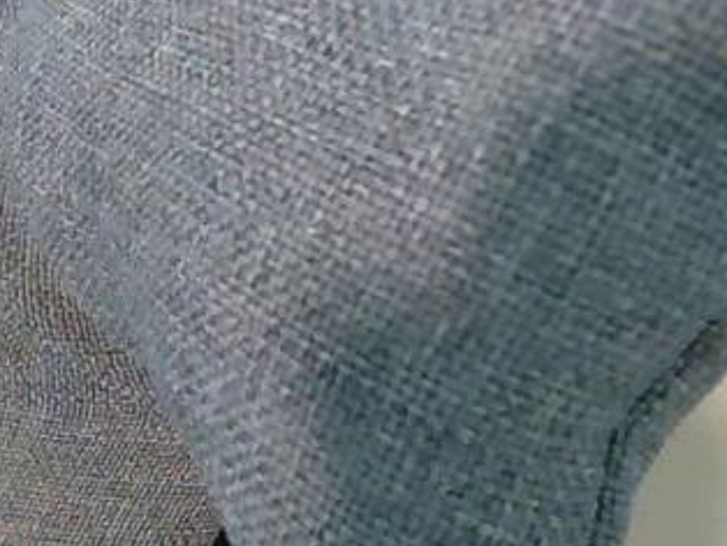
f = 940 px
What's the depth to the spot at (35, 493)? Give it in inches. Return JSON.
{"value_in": 4.3}
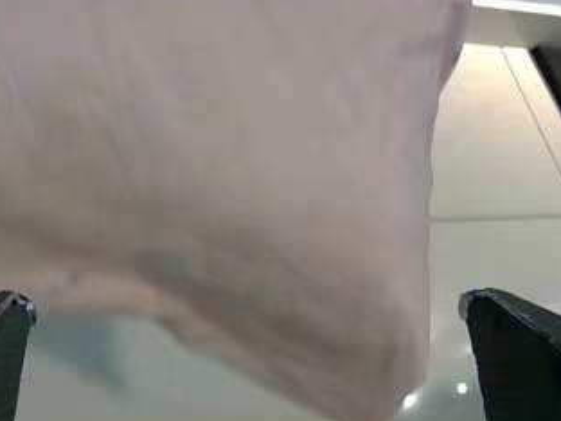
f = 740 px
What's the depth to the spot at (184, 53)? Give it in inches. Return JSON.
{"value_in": 14.5}
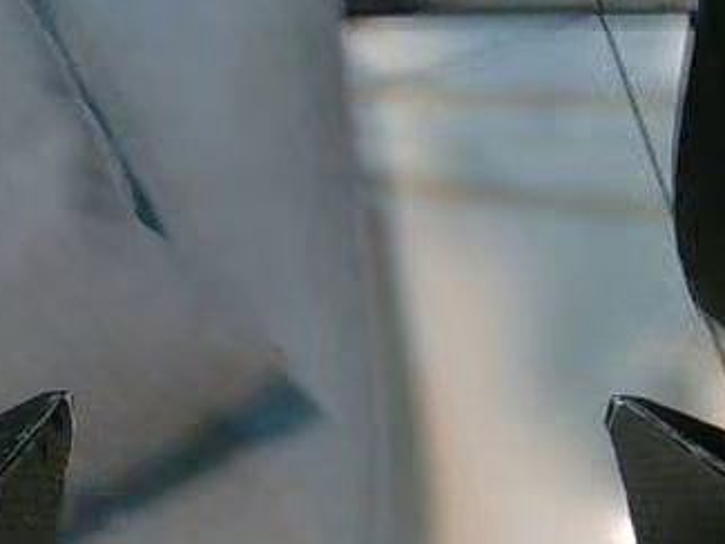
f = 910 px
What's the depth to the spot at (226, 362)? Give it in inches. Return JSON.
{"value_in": 13.1}
